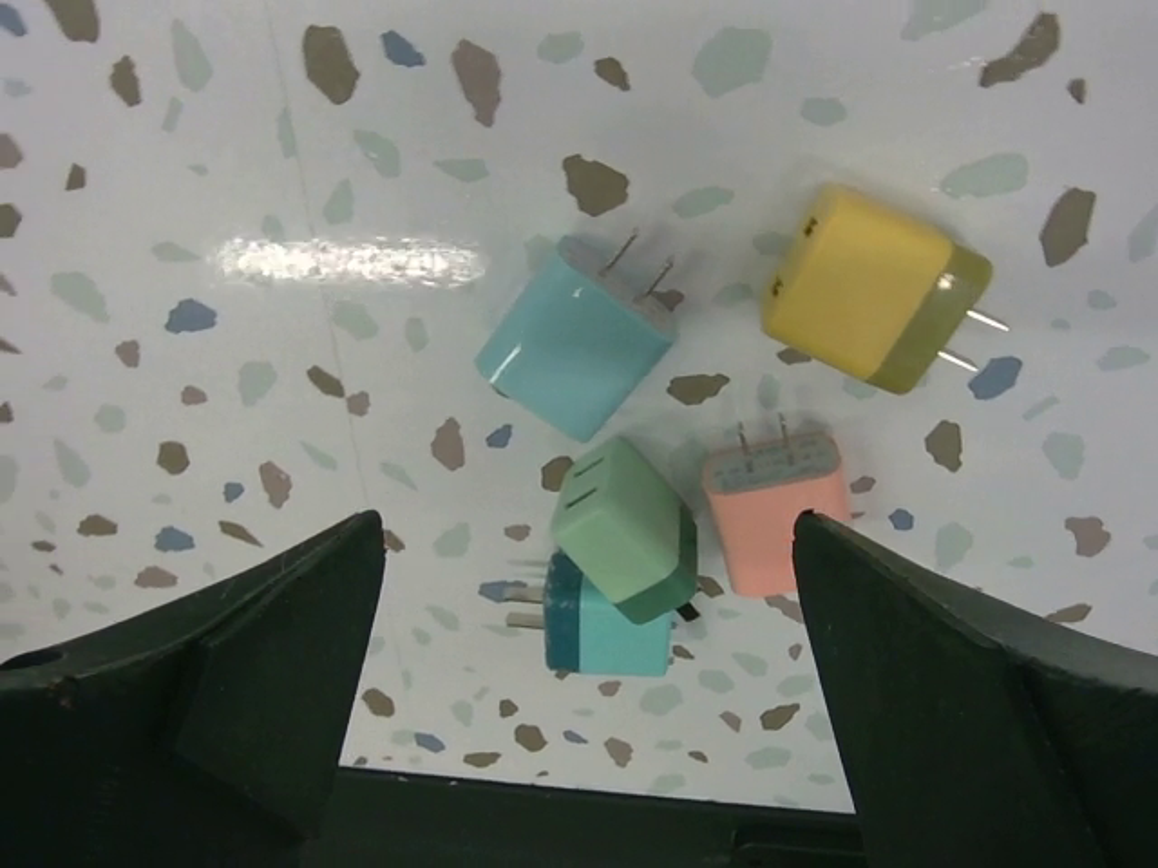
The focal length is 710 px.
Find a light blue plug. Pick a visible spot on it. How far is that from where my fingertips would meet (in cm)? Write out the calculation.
Where the fingertips would meet: at (586, 531), depth ≈ 14.9 cm
Light blue plug: at (570, 344), depth ≈ 19.5 cm
Forward = object depth - fingertip depth = 19.5 - 14.9 = 4.6 cm
Right of the fingertips ≈ -0.5 cm
Down from the fingertips ≈ -4.5 cm
Total distance = √(forward² + right² + down²) = √(4.6² + (-0.5)² + (-4.5)²) = 6.5 cm
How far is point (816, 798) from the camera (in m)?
0.325
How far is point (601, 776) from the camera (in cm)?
33.3
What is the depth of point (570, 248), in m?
0.195
